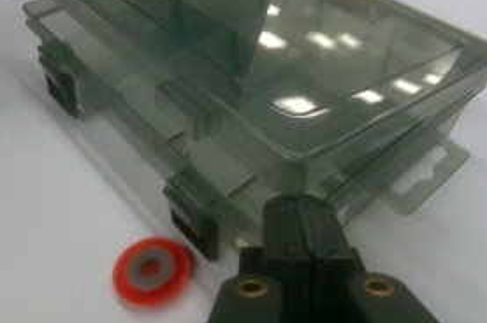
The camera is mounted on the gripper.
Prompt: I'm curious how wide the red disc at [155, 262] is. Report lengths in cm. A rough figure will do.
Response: 3

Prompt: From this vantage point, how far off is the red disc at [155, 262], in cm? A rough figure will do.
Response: 15

